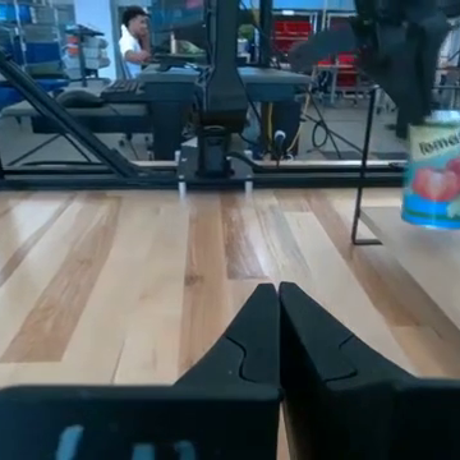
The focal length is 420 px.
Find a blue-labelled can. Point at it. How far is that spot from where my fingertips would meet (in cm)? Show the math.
Where the fingertips would meet: pixel (272, 302), depth ≈ 10.9 cm
Blue-labelled can: pixel (449, 141), depth ≈ 35.3 cm
Forward = object depth − fingertip depth = 35.3 − 10.9 = 24.4 cm
Right of the fingertips ≈ 17.6 cm
Down from the fingertips ≈ -9.6 cm
Straight-line distance = √(forward² + right² + down²) = √(24.4² + 17.6² + (-9.6)²) = 31.6 cm
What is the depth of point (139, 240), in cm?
50.3
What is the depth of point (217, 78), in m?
0.594
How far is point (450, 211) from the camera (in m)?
0.377
